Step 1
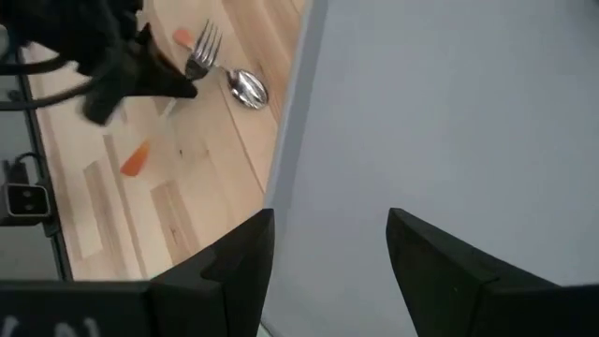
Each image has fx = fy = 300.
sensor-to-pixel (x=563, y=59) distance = 0.27 metres
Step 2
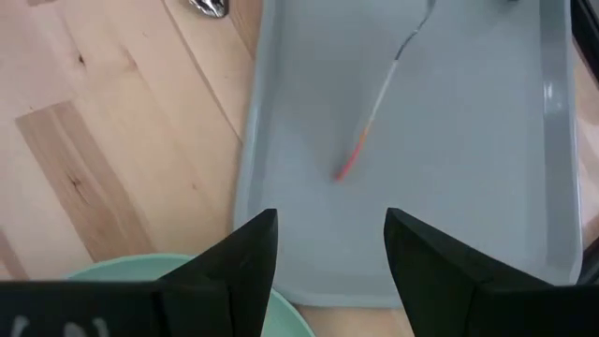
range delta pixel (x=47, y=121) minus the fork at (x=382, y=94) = -0.09 metres
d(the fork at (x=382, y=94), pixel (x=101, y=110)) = 0.25 metres
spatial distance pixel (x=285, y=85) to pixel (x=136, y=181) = 0.15 metres
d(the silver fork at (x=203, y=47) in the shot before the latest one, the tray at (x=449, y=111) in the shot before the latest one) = 0.29 metres
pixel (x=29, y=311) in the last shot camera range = 0.03 metres
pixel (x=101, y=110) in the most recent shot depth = 0.23 metres
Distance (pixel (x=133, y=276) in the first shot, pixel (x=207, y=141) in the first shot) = 0.18 metres
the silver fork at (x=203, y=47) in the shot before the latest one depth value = 0.37 metres
